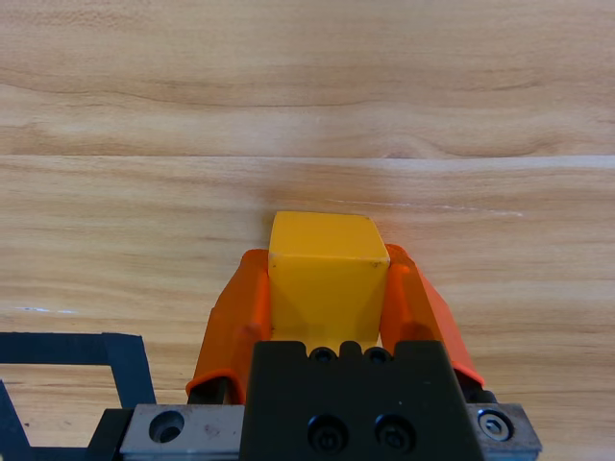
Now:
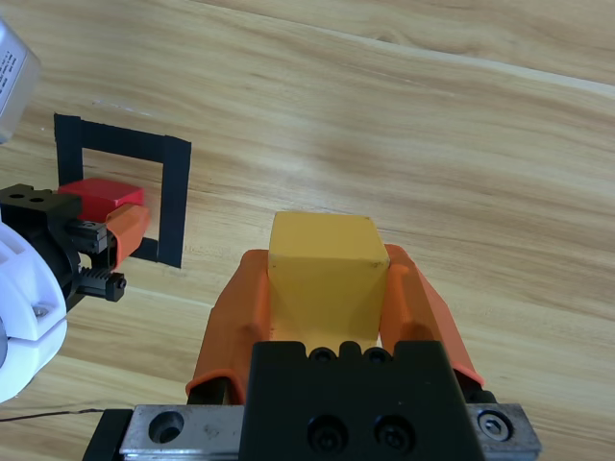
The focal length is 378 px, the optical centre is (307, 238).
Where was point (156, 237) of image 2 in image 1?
hidden
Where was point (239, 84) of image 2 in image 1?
[188, 254]
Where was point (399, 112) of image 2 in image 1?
[439, 252]
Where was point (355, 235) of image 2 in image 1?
moved
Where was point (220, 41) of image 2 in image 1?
[143, 203]
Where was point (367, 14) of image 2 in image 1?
[364, 124]
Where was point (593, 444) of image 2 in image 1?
out of view
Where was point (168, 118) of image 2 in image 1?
[100, 312]
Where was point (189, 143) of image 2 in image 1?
[139, 337]
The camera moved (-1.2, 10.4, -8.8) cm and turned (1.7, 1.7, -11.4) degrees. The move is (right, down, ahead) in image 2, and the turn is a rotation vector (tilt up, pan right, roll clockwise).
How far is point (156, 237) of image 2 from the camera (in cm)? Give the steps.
In image 1: hidden, so can't triangulate
Depth by eye ≈ 29.7 cm
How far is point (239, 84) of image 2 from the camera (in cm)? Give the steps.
In image 1: (188, 254)
Lens distortion: small
Without the rotation = (188, 254) rotated by (-1.7, -1.7, 11.4) degrees = (174, 240)
Shift in y = 240 − 84 = 156 px
Pixels from centre = 240 − 238 = 2 px
Depth = (focal length × move down − pixels from centre × move ahead) ÷ shift = (378 × 10.4 − 2 × (-8.8)) ÷ 156 = (3931.2 − (-17.6)) ÷ 156 = 3948.8 ÷ 156 = 25.3 cm
